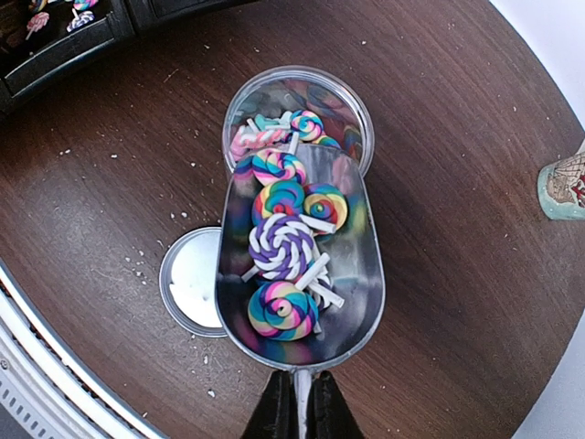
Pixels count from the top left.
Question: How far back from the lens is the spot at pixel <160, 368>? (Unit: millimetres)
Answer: The spot at pixel <160, 368> sits about 223 mm away.

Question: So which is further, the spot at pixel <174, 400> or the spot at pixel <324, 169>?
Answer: Probably the spot at pixel <174, 400>.

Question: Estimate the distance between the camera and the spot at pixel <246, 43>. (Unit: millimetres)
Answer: Looks like 261 mm.

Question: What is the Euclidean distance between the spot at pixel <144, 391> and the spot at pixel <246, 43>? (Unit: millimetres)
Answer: That's roughly 331 mm.

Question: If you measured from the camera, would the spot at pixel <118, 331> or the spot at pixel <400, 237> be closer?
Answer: The spot at pixel <118, 331> is nearer the lens.

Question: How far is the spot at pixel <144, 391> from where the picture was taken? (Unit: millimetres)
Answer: Depth: 218 mm.

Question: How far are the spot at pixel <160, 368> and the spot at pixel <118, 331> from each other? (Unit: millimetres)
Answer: Looks like 47 mm.

